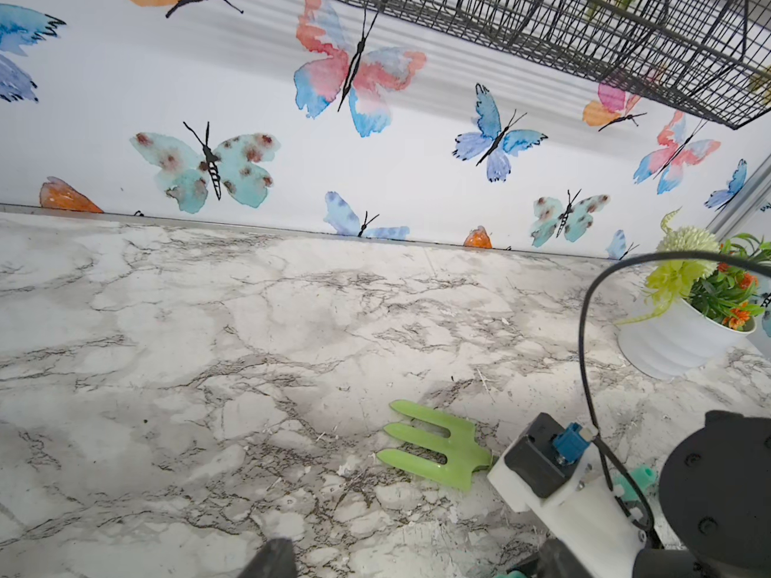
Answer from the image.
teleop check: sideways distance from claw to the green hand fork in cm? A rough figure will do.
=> right: 5 centimeters
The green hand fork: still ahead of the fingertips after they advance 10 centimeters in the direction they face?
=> yes
